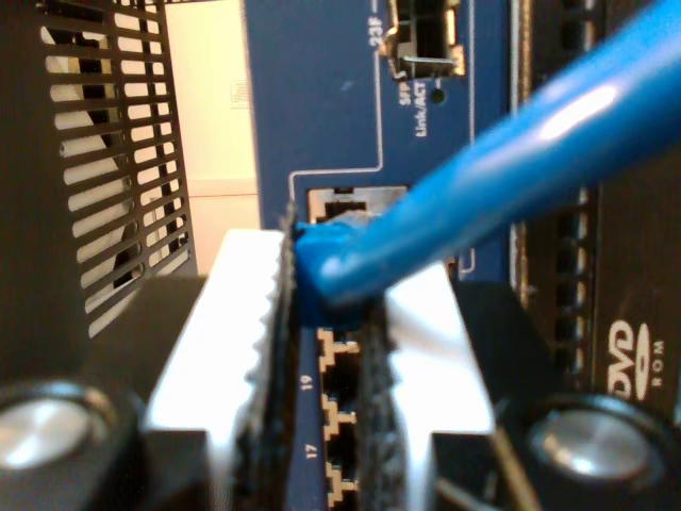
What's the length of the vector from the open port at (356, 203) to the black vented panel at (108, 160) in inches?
About 13.2 inches
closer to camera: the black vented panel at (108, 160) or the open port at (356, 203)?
The open port
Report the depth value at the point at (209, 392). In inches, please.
About 2.7 inches
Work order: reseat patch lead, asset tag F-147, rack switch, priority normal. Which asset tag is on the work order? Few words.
Asset tag F-147
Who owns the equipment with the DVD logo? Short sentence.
I can't tell who owns it from the photo.
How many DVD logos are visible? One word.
One
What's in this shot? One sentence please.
A gripper with white and black fingers is holding a blue cable at a port on a blue network switch panel, with black rack equipment on either side.
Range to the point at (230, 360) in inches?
About 2.9 inches
